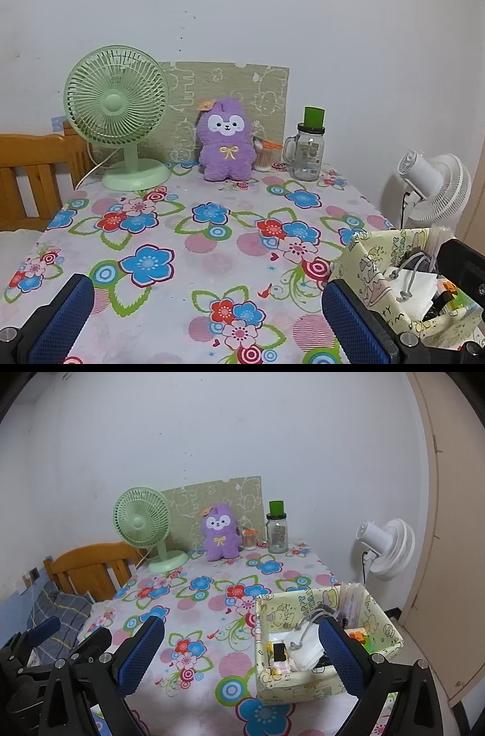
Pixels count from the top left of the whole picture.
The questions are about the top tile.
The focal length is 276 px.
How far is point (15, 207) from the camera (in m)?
0.777
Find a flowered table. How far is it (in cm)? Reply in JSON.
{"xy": [187, 244], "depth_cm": 44.3}
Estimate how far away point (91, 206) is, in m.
0.545
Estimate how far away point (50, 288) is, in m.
0.335
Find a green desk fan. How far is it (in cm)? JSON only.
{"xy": [118, 113], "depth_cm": 49.0}
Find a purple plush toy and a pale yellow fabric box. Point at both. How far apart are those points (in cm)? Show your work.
Purple plush toy: pixel (225, 142), depth ≈ 64.4 cm
Pale yellow fabric box: pixel (373, 278), depth ≈ 23.8 cm
Gap across the image ≈ 24.9 cm
Depth gap = 64.4 − 23.8 = 40.6 cm
Total distance = √(gap across the image² + depth gap²) = √(24.9² + 40.6²) = 47.6 cm
